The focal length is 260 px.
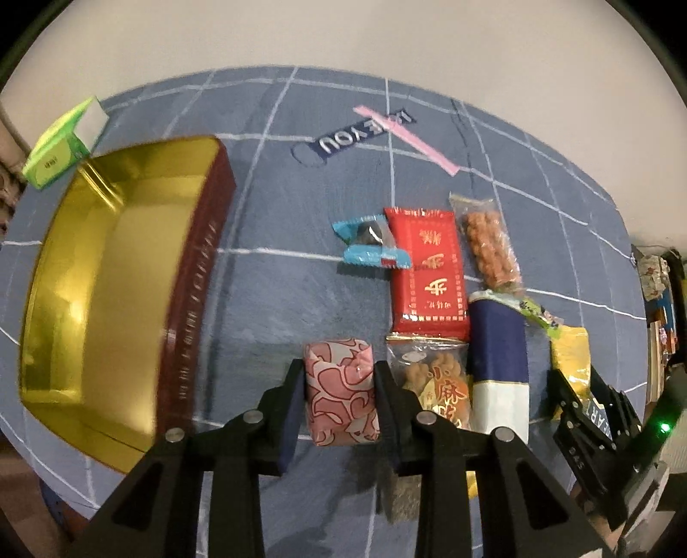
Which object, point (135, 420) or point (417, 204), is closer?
point (135, 420)

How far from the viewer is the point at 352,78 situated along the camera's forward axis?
0.263 meters

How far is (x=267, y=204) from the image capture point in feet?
0.643

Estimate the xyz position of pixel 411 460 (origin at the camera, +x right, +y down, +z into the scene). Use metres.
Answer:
(0.020, 0.046, 0.061)

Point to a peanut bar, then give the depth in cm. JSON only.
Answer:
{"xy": [490, 245], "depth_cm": 19.4}

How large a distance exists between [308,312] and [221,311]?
0.201 ft

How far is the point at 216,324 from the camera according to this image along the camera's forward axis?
167 mm

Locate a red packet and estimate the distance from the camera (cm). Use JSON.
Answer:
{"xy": [430, 266], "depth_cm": 18.3}

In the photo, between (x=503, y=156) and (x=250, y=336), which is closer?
(x=250, y=336)

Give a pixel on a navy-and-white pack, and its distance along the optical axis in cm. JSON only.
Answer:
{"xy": [498, 356], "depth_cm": 15.1}

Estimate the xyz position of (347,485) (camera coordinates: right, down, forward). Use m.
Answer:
(0.006, 0.130, 0.146)

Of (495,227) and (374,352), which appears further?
(495,227)

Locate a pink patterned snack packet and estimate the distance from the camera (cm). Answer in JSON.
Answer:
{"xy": [341, 395], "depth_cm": 10.7}

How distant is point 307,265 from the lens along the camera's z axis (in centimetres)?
18.6

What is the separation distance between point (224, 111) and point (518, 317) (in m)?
0.357

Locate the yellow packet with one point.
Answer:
(569, 356)

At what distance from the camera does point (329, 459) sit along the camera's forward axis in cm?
15.1

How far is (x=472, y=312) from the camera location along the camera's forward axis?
173mm

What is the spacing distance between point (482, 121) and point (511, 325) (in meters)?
0.304

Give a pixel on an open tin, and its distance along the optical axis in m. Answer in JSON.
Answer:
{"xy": [193, 279], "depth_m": 0.145}

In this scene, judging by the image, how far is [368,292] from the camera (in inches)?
7.33

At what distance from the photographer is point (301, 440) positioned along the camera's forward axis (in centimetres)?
15.3

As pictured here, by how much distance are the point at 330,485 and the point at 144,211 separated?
26.8cm
